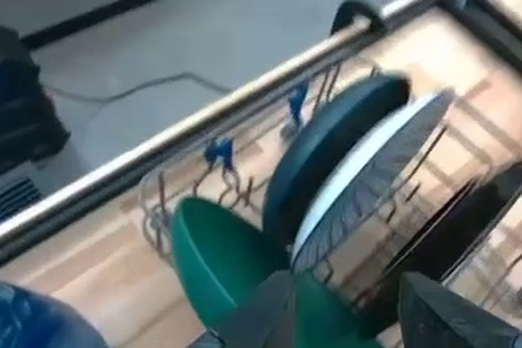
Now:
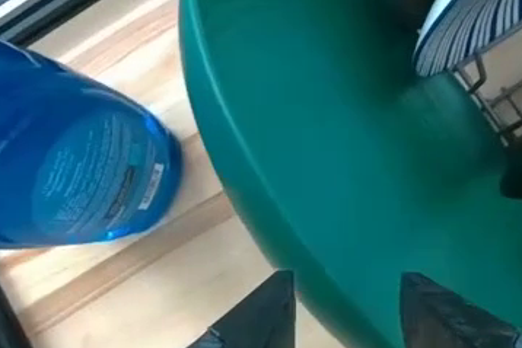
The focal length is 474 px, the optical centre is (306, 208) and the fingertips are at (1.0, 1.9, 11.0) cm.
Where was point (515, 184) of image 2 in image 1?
[366, 330]
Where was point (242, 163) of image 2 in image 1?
[227, 304]
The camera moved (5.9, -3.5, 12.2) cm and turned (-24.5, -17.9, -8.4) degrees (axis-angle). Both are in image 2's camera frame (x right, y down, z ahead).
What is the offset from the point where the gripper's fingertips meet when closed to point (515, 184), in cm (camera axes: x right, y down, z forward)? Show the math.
In image 1: (366, 330)
Lens distortion: small
With the camera's turn undone = (366, 330) rotated by (24.5, 17.9, 8.4) degrees = (522, 144)
Shift in y = 144 - 184 = -40 px
Pixels from centre = 144 - 208 = -64 px
Depth = (focal length * move down - pixels from centre * move ahead) / shift = (474 * (-3.5) - (-64) * 12.2) / (-40) = (-1659 - (-780.8)) / (-40) = -878.2 / (-40) = 22.0 cm
Right of the camera = (x - centre x) * depth / focal length = (515 - 306) * 22.0 / 474 = 9.7 cm
Down from the camera = (y - centre y) * depth / focal length = (184 - 208) * 22.0 / 474 = -1.1 cm
Offset = (right, down, depth) - fingertips = (9.7, -1.1, 22.0) - (1.0, 1.9, 11.0) = (8.7, -3.0, 11.0) cm
Would the fingertips close on that exact spot? no
